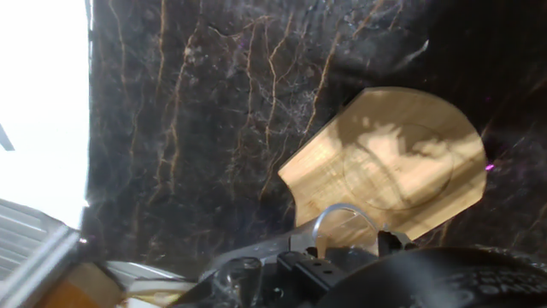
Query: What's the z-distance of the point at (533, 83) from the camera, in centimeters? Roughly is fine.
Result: 31 cm
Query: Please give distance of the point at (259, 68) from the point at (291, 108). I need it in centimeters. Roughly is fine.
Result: 5 cm
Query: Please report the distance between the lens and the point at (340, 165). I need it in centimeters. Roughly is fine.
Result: 37 cm
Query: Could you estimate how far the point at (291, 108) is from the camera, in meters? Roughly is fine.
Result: 0.36 m
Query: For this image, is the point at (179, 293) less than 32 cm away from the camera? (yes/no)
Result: no
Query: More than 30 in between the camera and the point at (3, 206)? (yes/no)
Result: no
